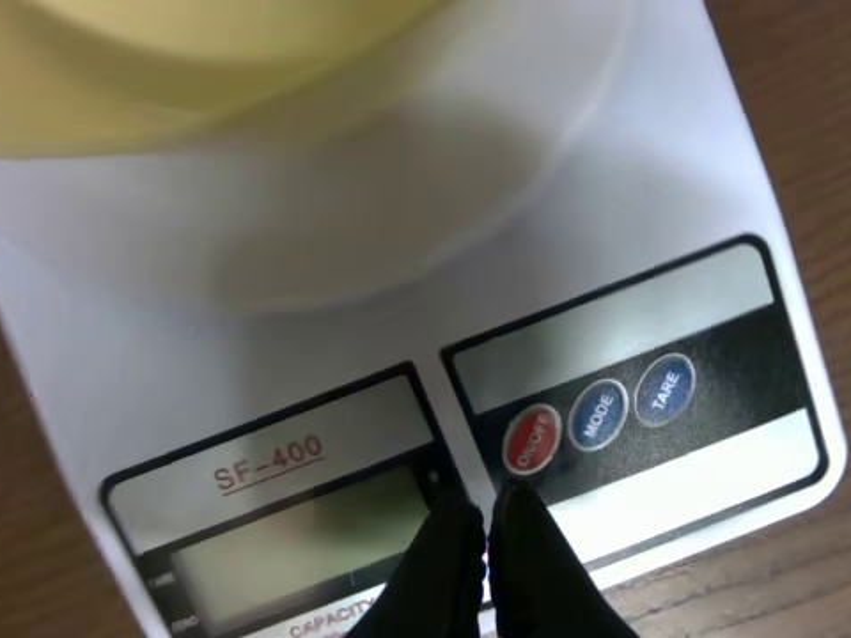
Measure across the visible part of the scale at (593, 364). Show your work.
Physical size ~ 15.0 cm
Opposite edges: (58, 460), (789, 246)
Apparent size = sqrt((789 - 58)**2 + (460 - 246)**2) = 762 px
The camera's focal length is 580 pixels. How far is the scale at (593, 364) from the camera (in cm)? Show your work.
Distance from the camera = focal length * physical size / apparent size = 580 * 15.0 / 762 = 11.4 cm
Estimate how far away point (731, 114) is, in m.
0.111
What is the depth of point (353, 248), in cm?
10.2
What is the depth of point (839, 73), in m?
0.134
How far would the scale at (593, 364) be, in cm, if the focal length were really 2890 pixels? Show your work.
Distance from the camera = focal length * physical size / apparent size = 2890 * 15.0 / 762 = 56.9 cm
